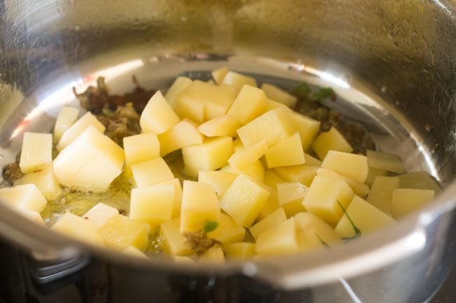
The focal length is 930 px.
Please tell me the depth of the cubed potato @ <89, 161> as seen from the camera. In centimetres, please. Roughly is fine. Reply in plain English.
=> About 38 cm.
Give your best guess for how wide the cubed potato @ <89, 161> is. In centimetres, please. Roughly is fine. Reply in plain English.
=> That'd be about 3 cm.
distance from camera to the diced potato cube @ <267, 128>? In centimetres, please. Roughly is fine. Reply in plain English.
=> It's about 38 cm away.
